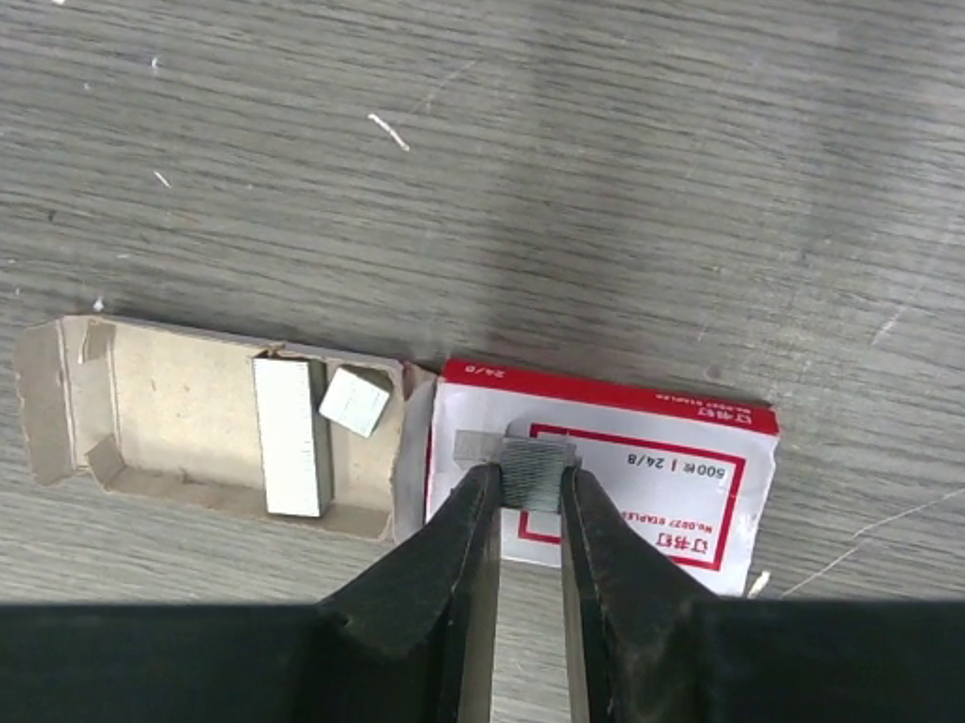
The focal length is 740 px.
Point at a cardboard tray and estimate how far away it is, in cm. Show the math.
Location: (141, 406)
Edges: (17, 388), (424, 456)
Span in pixels = √((424 − 17)² + (456 − 388)²) = 413 px
True span ≈ 8.6 cm
Distance from the camera = focal length × true span / span in pixels = 740 × 8.6 / 413 = 15.4 cm
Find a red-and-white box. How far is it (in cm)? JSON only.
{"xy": [684, 462], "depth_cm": 14.5}
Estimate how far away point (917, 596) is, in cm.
16.2
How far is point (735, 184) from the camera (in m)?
0.14
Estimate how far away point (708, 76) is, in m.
0.13
